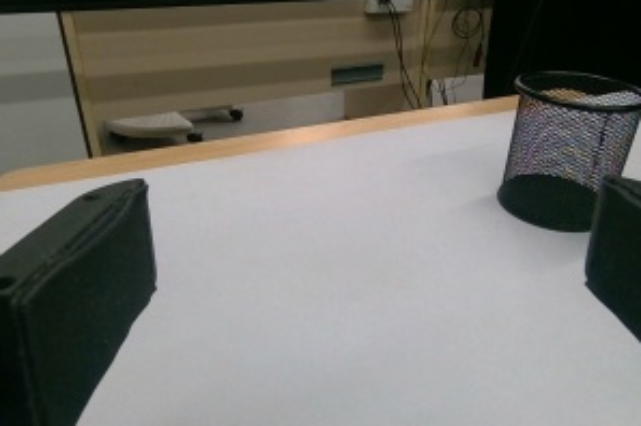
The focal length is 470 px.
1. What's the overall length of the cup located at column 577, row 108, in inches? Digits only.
4.9
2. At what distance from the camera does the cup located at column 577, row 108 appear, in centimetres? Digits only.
30.1
